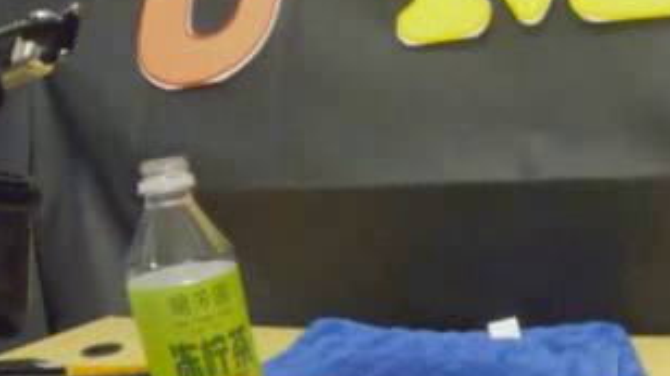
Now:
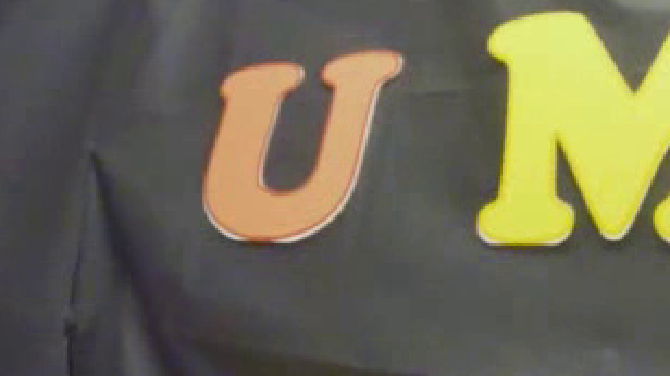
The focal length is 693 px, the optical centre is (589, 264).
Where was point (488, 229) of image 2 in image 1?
[407, 31]
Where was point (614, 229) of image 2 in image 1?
[531, 13]
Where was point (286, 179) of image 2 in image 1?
[212, 22]
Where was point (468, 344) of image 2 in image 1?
[398, 152]
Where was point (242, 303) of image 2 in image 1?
[183, 147]
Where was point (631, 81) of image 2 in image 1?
out of view
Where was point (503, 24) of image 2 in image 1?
out of view
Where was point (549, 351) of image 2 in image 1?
[476, 148]
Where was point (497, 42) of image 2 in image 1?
out of view
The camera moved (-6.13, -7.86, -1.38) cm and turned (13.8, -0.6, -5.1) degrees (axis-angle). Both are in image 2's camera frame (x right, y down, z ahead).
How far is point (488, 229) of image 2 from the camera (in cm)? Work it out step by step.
Match in image 1: (407, 31)
Lens distortion: too large to triangulate
Depth by eye: about 77.9 cm
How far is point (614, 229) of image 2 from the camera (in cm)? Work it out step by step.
Match in image 1: (531, 13)
Lens distortion: too large to triangulate
Depth by eye: about 73.4 cm
